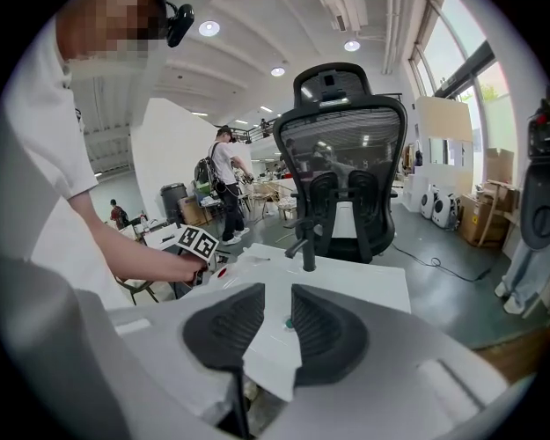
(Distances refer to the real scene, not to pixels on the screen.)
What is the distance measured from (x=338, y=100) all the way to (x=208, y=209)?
10.109 ft

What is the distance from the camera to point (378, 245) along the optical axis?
1.606ft

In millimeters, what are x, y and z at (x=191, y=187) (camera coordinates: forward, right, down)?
(3069, -2161, -847)

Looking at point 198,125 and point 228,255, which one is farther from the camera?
point 198,125

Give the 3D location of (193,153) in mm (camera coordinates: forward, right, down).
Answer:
(3081, -2238, -1803)

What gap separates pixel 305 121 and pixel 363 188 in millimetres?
351

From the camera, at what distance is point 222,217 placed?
3.053m

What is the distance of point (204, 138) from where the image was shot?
339.1 centimetres

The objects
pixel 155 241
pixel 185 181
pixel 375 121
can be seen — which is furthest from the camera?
pixel 185 181

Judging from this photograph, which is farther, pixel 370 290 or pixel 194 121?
pixel 194 121

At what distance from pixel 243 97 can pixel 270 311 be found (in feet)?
20.920

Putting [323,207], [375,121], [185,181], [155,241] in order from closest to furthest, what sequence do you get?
1. [375,121]
2. [323,207]
3. [155,241]
4. [185,181]

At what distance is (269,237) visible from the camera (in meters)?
1.793

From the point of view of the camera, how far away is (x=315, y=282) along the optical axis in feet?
1.210

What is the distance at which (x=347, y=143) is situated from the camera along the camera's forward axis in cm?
41.4

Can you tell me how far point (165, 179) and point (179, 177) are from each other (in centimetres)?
37.5

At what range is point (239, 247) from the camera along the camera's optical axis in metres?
1.690

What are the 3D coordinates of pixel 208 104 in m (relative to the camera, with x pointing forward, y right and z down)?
(3.778, -2.565, -4.375)

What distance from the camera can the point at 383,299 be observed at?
0.814 feet

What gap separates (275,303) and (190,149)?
4.106 m

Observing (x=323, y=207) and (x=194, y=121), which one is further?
(x=194, y=121)

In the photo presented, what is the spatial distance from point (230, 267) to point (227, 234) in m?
1.379

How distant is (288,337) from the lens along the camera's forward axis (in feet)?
0.774
